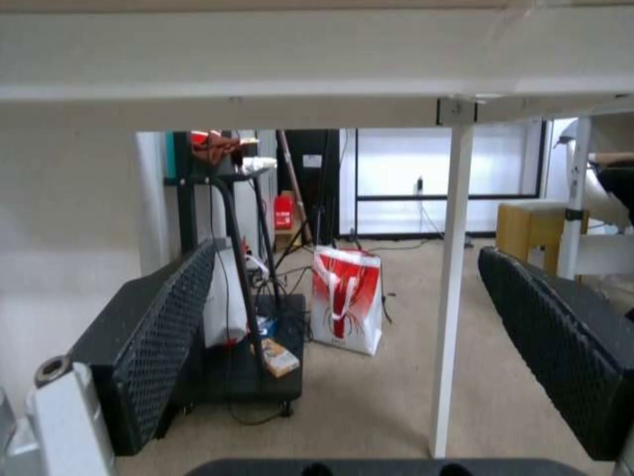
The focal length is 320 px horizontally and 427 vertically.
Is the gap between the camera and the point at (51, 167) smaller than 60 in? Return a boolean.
true
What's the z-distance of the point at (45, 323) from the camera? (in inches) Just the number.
35.7
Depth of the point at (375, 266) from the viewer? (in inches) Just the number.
51.0
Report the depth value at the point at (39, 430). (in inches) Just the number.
2.2
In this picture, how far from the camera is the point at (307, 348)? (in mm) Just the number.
1406
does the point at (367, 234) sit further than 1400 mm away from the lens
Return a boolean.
true
